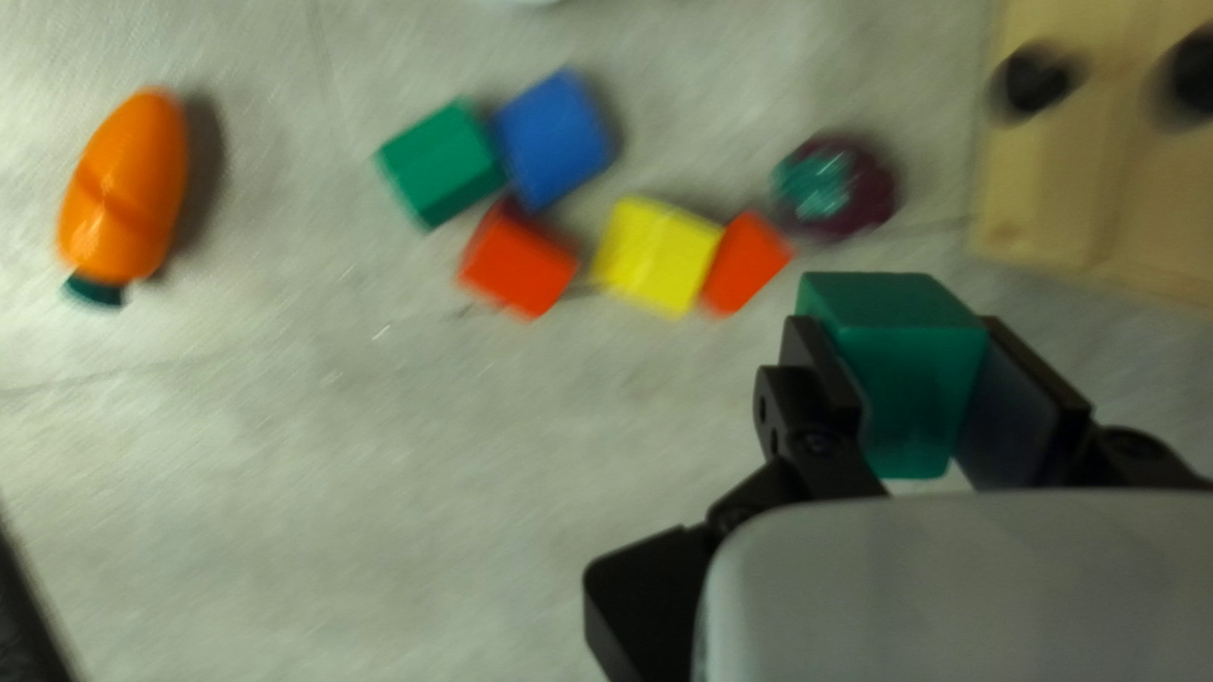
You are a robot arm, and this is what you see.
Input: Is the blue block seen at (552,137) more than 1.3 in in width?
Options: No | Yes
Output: Yes
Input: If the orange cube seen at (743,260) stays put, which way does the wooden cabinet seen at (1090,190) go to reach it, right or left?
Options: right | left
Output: left
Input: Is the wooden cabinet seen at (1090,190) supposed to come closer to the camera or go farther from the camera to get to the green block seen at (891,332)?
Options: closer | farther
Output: closer
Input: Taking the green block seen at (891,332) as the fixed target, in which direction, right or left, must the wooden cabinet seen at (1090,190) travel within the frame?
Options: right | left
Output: left
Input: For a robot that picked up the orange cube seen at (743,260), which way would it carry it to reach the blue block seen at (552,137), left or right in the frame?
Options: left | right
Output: left
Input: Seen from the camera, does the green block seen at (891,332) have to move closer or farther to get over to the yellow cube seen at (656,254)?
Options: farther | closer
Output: farther
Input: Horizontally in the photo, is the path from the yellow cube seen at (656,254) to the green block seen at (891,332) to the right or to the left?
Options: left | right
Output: right
